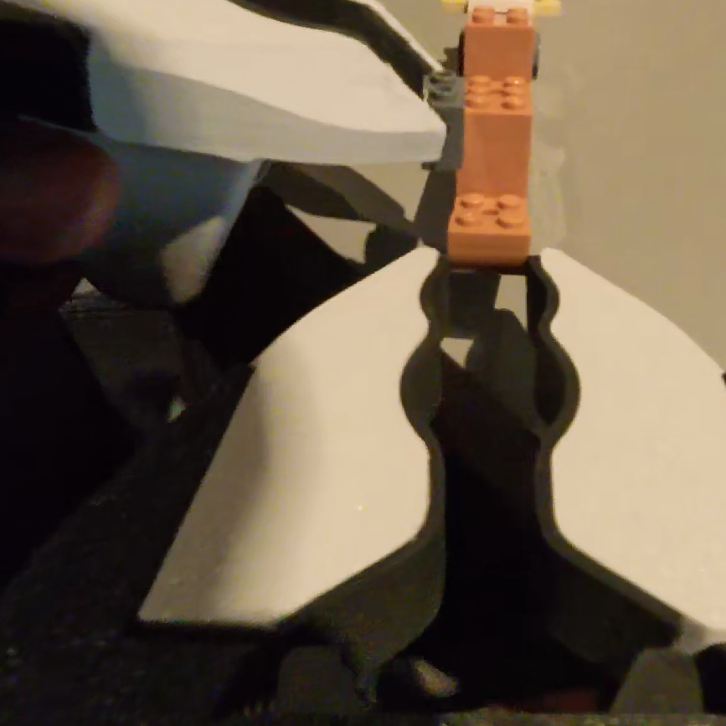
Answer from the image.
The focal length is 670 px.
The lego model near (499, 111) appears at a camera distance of 13.2 cm.
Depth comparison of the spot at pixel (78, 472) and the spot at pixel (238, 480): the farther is the spot at pixel (78, 472).
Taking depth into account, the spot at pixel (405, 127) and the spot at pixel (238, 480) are 6.4 cm apart.
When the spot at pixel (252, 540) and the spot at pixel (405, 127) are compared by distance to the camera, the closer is the spot at pixel (252, 540).
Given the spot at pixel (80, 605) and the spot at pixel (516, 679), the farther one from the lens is the spot at pixel (516, 679).
